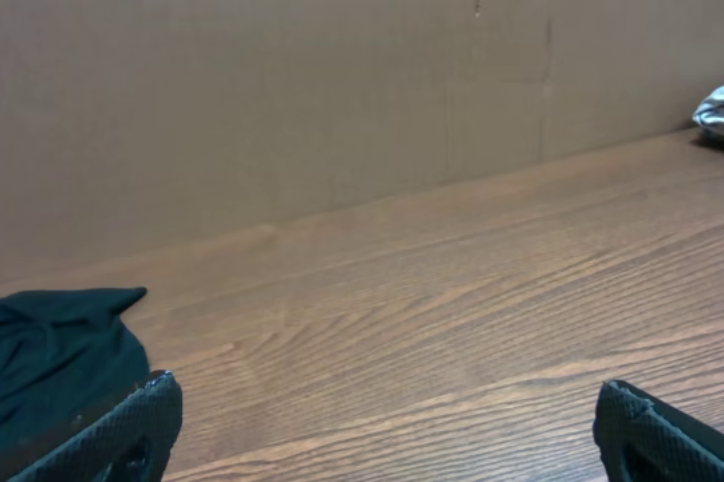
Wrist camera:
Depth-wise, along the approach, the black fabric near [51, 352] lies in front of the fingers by 24.4cm.
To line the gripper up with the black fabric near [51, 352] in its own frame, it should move 31.7cm left and 19.8cm down.
